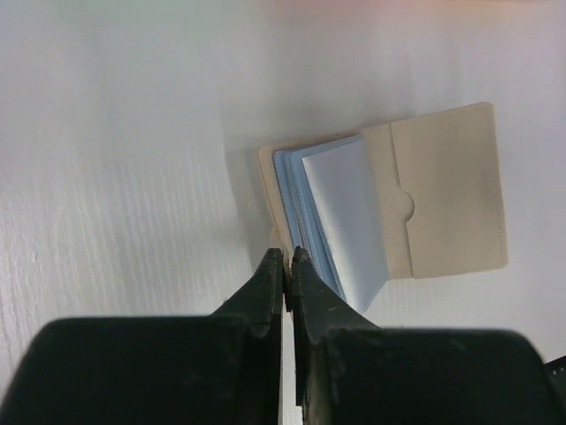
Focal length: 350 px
1. the depth at point column 25, row 123? I need it in mm. Number only.
158
2. Is the distance from the camera to the white tabletop at column 116, row 177 greater than the distance to point column 446, row 296?
No
3. Has the card holder at column 447, row 196 got more than 420 millimeters of space between it and the camera?
No
4. Tell me how far into the scene point column 61, row 209 sits, measured from the camera. I need it in mm. Number only.
165
5. Which one is closer up, point column 471, row 50 or point column 58, row 54?
point column 58, row 54
6. In this picture, how far from the camera is point column 280, row 107? I need it in mm. Number only.
200
